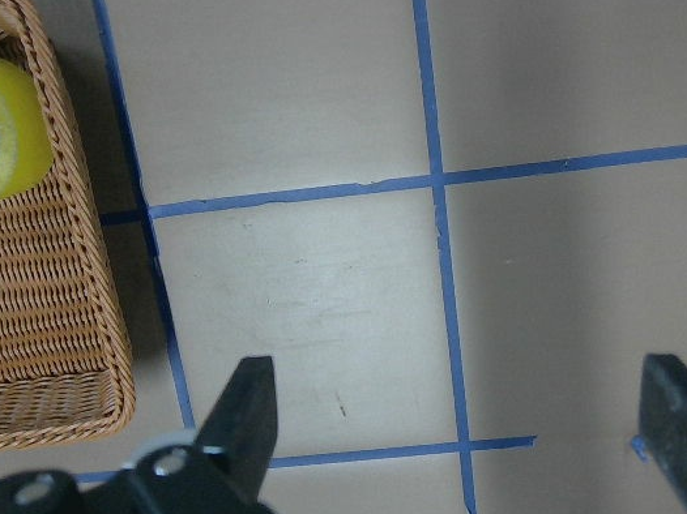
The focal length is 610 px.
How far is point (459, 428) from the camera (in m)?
0.53
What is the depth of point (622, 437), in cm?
53.1
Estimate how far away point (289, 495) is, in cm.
55.5
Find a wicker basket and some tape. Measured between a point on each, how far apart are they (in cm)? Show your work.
Wicker basket: pixel (58, 360), depth ~ 51.5 cm
Tape: pixel (24, 158), depth ~ 43.1 cm
Gap in the image plane ~ 16.4 cm
Depth gap = 51.5 - 43.1 = 8.4 cm
Straight-line distance = sqrt(gap in the image plane**2 + depth gap**2) = sqrt(16.4**2 + 8.4**2) = 18.4 cm
